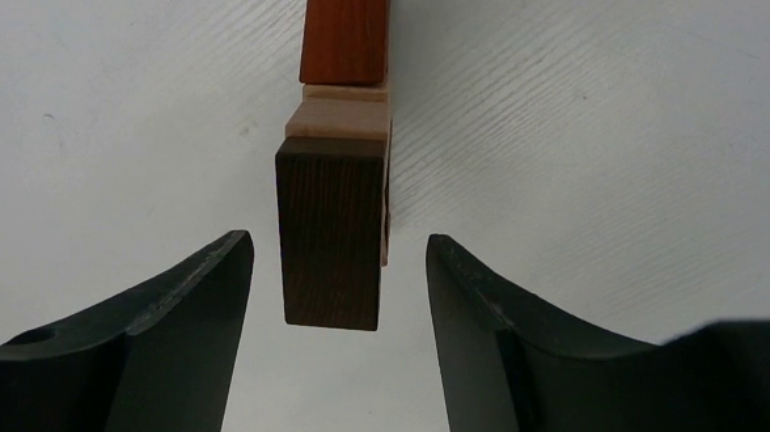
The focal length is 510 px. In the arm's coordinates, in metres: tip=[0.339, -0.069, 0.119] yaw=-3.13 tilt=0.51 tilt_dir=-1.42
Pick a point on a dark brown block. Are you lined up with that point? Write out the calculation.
Dark brown block: pixel (330, 237)
Where the gripper would land: (339, 244)
Gap right in the picture ~ -0.002 m
Gap up in the picture ~ 0.002 m
Picture right, in the arm's axes = (cos(yaw), sin(yaw)) = (cos(-3.13), sin(-3.13)) = (-1.000, -0.012)
Picture up, in the arm's axes = (-sin(yaw), cos(yaw)) = (0.012, -1.000)
Move = gap right * picture right + gap up * picture up = -0.002 * (-1.000, -0.012) + 0.002 * (0.012, -1.000) = (0.002, -0.002) m
Goal = tip + move = (0.339, -0.069) + (0.002, -0.002) = (0.341, -0.071) m
Length of the move = sqrt(0.002**2 + (-0.002)**2) = 0.003 m
Lined up (within 0.02 m)? 0.003 < 0.02, so yes
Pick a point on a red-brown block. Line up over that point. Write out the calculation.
Red-brown block: pixel (345, 34)
Where the gripper would land: (339, 244)
Gap right in the picture ~ -0.003 m
Gap up in the picture ~ 0.054 m
Picture right, in the arm's axes = (cos(yaw), sin(yaw)) = (cos(-3.13), sin(-3.13)) = (-1.000, -0.012)
Picture up, in the arm's axes = (-sin(yaw), cos(yaw)) = (0.012, -1.000)
Move = gap right * picture right + gap up * picture up = -0.003 * (-1.000, -0.012) + 0.054 * (0.012, -1.000) = (0.004, -0.054) m
Goal = tip + move = (0.339, -0.069) + (0.004, -0.054) = (0.343, -0.123) m
Length of the move = sqrt(0.004**2 + (-0.054)**2) = 0.054 m
Lined up before the move (within 0.02 m)? 0.054 >= 0.02, so no
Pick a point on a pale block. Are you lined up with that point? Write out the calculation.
Pale block: pixel (337, 115)
Where the gripper would land: (339, 244)
Gap right in the picture ~ -0.003 m
Gap up in the picture ~ 0.032 m
Picture right, in the arm's axes = (cos(yaw), sin(yaw)) = (cos(-3.13), sin(-3.13)) = (-1.000, -0.012)
Picture up, in the arm's axes = (-sin(yaw), cos(yaw)) = (0.012, -1.000)
Move = gap right * picture right + gap up * picture up = -0.003 * (-1.000, -0.012) + 0.032 * (0.012, -1.000) = (0.003, -0.032) m
Goal = tip + move = (0.339, -0.069) + (0.003, -0.032) = (0.342, -0.101) m
Length of the move = sqrt(0.003**2 + (-0.032)**2) = 0.032 m
Lined up (within 0.02 m)? 0.032 >= 0.02, so no
